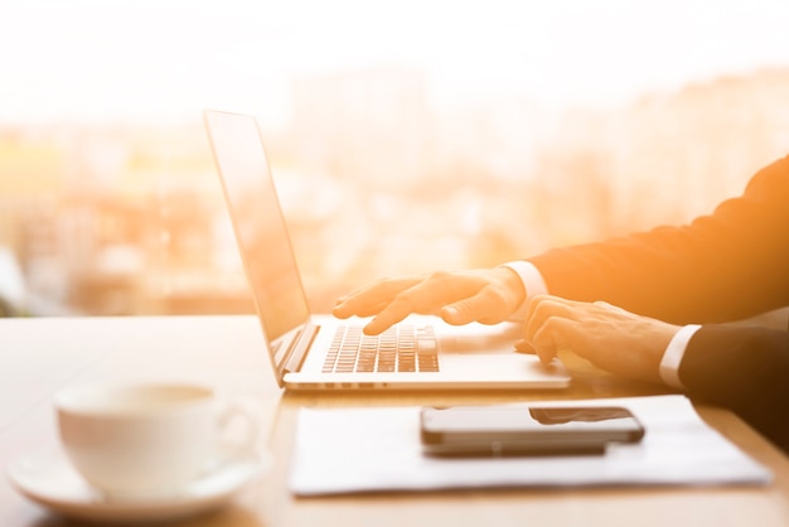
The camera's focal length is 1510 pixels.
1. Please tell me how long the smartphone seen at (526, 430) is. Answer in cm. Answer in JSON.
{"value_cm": 13.9}
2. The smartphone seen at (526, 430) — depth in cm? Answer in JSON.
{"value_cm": 95.5}
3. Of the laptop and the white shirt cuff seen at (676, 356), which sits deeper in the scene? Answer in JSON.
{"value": "laptop"}
